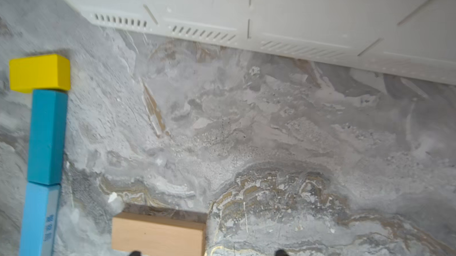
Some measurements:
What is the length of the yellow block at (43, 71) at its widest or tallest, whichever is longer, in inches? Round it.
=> about 3 in
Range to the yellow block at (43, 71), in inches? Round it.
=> about 8 in
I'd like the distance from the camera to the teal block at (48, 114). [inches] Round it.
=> about 8 in
